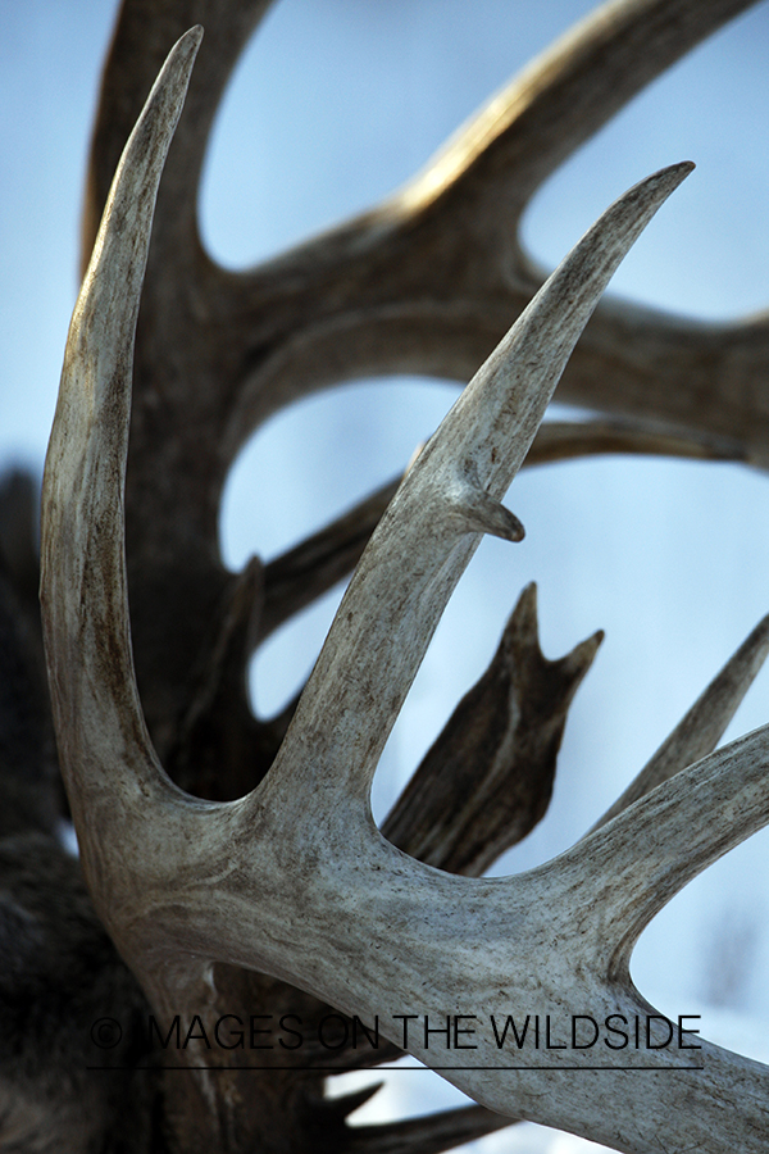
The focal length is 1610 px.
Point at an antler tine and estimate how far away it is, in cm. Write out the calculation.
Location: (99, 477)
Edges: (86, 843), (195, 28)
Size in the image = √((195 − 86)² + (843 − 28)²) = 822 px
Physical size ≈ 21.0 cm
Distance from the camera = focal length × physical size ÷ size in the image = 1610 × 21.0 ÷ 822 = 41.1 cm
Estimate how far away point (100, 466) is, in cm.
41.0
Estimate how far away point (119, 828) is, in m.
0.420
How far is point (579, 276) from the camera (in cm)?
37.1
